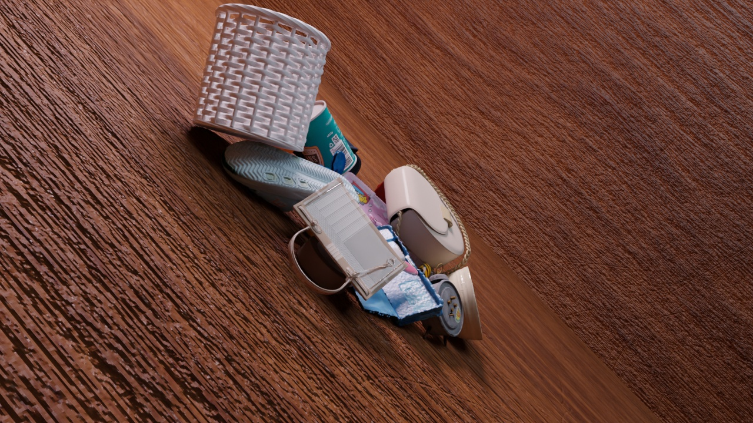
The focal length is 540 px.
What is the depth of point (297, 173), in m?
0.861
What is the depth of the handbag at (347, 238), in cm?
76.6
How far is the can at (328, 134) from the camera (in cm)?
116.3
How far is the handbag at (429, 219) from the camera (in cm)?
116.8
